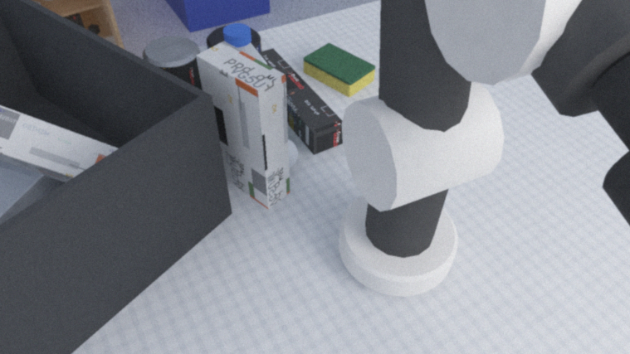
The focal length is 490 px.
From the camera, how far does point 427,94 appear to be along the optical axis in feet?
1.195

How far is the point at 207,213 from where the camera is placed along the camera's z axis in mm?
539

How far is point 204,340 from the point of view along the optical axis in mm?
473

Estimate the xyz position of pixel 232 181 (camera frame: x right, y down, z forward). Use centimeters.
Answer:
(-10.0, 0.5, 60.8)

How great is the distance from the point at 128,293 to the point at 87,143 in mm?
153

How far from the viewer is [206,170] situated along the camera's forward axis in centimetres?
50.3

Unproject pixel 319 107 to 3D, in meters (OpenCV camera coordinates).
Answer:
(0.007, -0.093, 0.661)

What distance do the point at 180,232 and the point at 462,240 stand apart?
312mm

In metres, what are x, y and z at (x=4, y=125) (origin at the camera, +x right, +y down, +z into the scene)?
(-0.286, -0.047, 0.468)

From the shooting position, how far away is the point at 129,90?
53.9cm

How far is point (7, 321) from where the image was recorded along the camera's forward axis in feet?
1.265

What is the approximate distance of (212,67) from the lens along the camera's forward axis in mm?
494

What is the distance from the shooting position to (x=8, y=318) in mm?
386

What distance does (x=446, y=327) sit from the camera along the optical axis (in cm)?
48.3

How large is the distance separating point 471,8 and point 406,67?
0.094 m

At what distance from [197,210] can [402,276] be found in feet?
0.729
